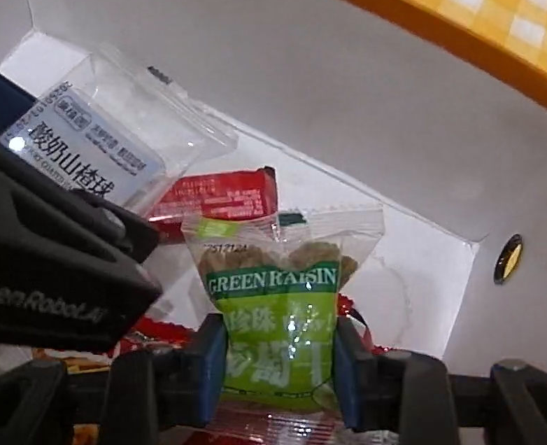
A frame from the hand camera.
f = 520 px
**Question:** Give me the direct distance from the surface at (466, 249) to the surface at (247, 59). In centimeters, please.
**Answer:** 13.9

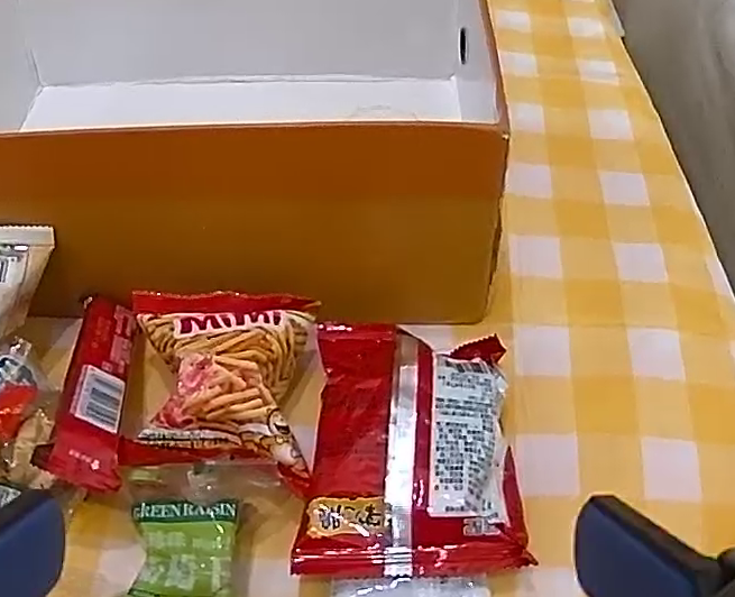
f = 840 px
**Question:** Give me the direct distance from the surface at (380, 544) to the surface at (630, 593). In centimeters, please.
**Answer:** 19.2

